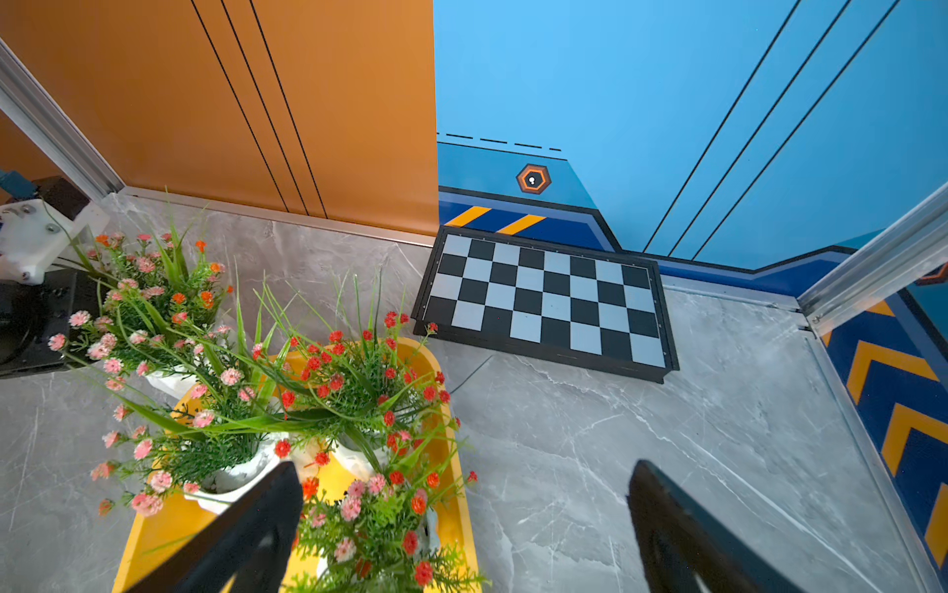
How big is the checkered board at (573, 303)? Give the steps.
True span ≈ 31.5 cm
Endpoints: (425, 274), (668, 323)
Apparent span = √((668 − 425)² + (323 − 274)²) = 248 px
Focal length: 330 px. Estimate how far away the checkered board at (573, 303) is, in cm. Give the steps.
Distance from the camera = focal length × true span / apparent span = 330 × 31.5 / 248 = 41.9 cm
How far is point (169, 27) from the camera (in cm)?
39.3
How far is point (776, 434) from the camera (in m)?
0.378
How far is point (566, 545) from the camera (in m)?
0.312
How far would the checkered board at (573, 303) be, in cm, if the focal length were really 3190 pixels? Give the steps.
Distance from the camera = focal length × true span / apparent span = 3190 × 31.5 / 248 = 405.2 cm
